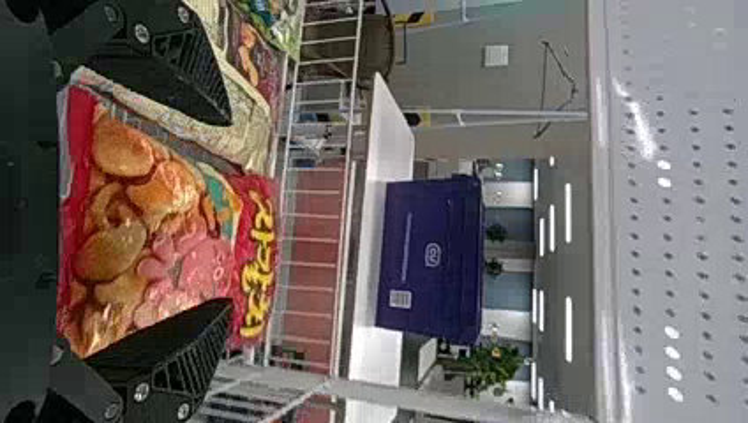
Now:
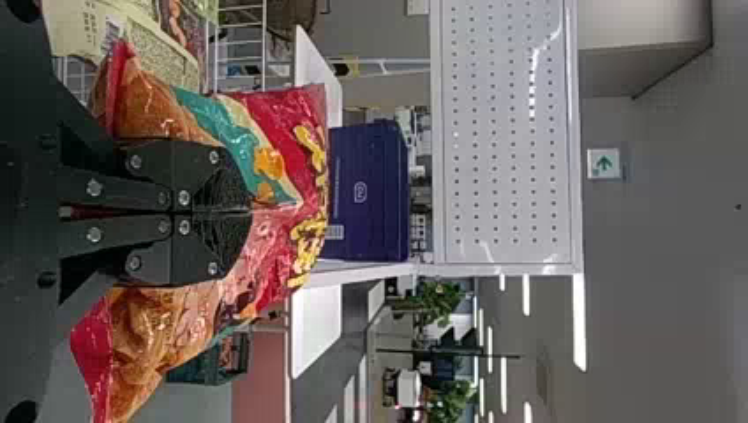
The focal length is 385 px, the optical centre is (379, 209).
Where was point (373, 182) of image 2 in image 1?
[447, 245]
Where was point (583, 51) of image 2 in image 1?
hidden
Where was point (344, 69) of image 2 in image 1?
[416, 119]
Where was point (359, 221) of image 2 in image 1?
[427, 289]
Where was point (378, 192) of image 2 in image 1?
[454, 258]
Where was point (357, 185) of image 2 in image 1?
[429, 247]
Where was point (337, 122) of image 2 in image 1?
[408, 174]
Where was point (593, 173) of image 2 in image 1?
hidden
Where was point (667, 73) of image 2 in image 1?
out of view
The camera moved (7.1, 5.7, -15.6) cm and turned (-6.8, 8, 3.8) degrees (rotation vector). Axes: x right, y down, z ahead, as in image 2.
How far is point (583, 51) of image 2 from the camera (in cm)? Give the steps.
Same point in image 1: hidden, so can't triangulate
Depth ~ 211.4 cm
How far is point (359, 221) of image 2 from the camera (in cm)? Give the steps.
Same point in image 1: (427, 289)
Lens distortion: small
With the camera's turn undone = (427, 289) rotated by (6.8, -8, -3.8) degrees = (376, 240)
Shift in y = 240 - 221 = 19 px
Pixels from centre = 240 - 209 = 31 px
Depth = (focal length * move down - pixels from centre * move ahead) / shift = (385 * 5.7 - 31 * (-15.6)) / 19 = (2194.5 - (-483.6)) / 19 = 2678.1 / 19 = 141.0 cm
